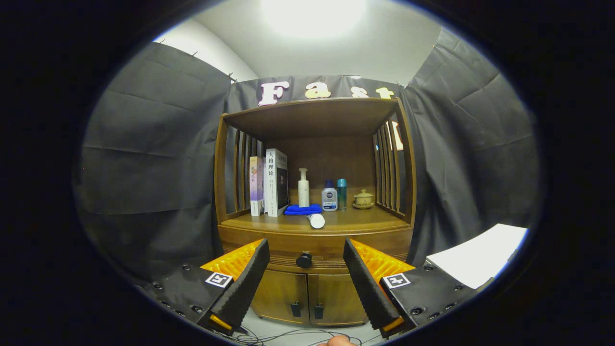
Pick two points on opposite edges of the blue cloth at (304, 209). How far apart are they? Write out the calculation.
Actual span ≈ 15.3 cm
Opposite edges: (285, 210), (321, 209)
Apparent span = √((321 - 285)² + (210 - 209)²) = 36 px
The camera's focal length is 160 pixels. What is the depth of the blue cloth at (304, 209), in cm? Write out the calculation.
Depth = focal length · actual span / apparent span = 160 · 15.3 / 36 = 68.0 cm
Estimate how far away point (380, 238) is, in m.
0.37
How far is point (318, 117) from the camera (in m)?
0.53
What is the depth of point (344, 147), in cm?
80.3
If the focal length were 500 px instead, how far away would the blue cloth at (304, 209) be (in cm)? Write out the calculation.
Depth = focal length · actual span / apparent span = 500 · 15.3 / 36 = 212.5 cm
